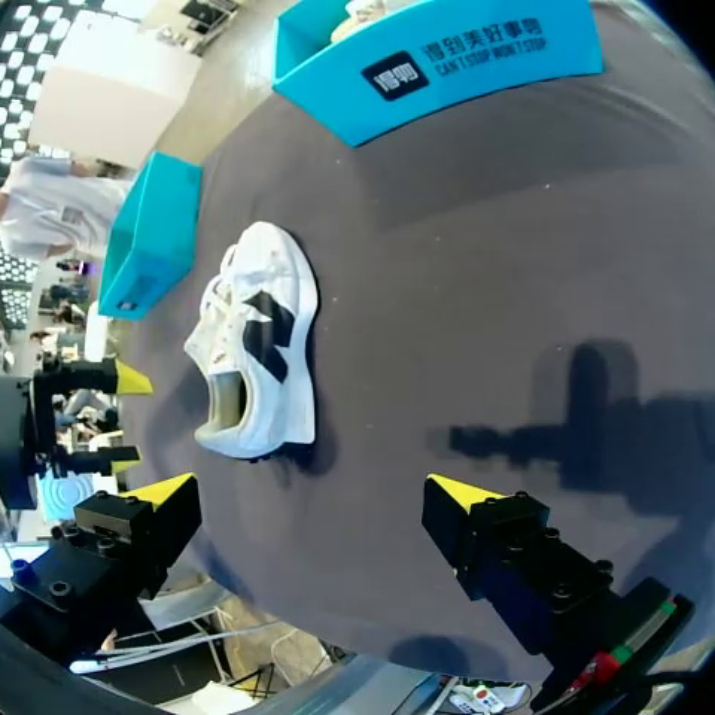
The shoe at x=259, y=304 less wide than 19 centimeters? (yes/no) yes
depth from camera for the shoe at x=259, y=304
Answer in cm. 33.4 centimeters
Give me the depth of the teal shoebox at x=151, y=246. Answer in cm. 52.1 centimeters
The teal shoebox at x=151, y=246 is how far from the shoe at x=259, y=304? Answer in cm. 35.9 centimeters
